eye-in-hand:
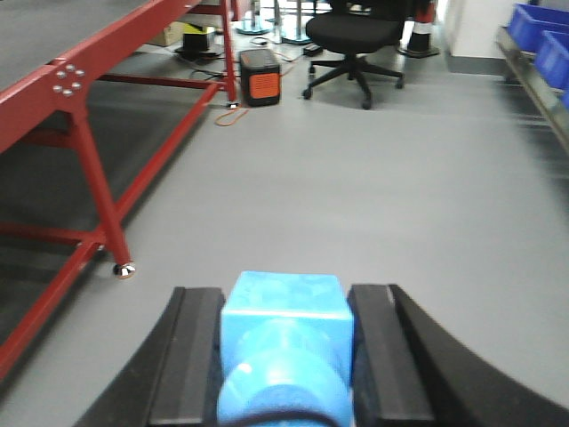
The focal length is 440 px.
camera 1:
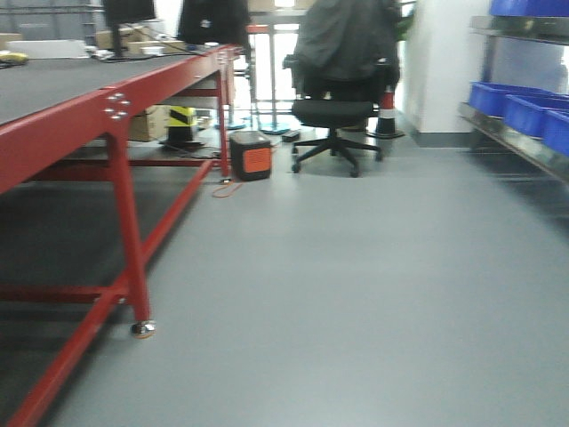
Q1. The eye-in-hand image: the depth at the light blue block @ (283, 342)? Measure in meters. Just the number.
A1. 0.09

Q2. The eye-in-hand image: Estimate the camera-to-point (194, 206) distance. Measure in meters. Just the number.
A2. 1.89

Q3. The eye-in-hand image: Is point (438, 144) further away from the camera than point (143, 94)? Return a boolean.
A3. false

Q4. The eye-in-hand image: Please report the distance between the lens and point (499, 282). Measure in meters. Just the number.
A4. 1.55

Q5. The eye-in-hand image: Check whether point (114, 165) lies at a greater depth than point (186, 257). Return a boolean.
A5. true

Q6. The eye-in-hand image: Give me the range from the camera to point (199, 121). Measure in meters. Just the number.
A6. 2.48

